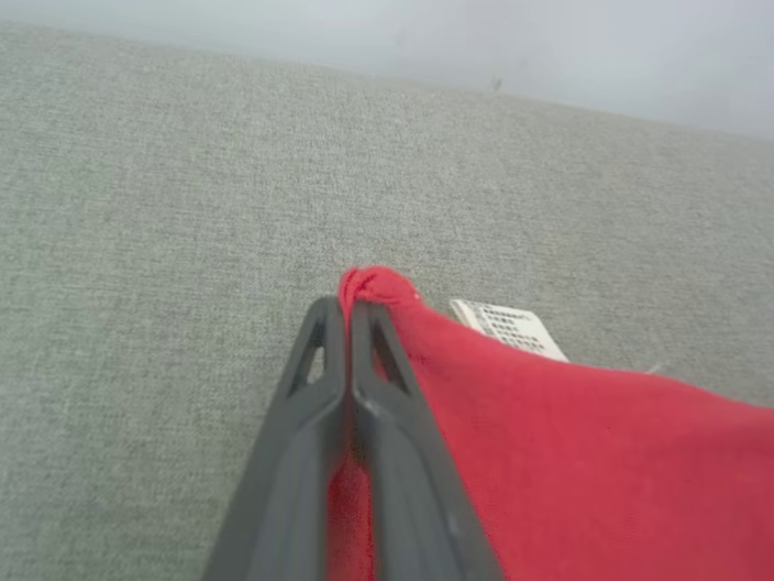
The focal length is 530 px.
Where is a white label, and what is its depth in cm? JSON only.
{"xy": [506, 329], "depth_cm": 15.8}
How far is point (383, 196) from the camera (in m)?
0.18
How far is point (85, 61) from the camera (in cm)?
19.9
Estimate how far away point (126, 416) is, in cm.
12.0
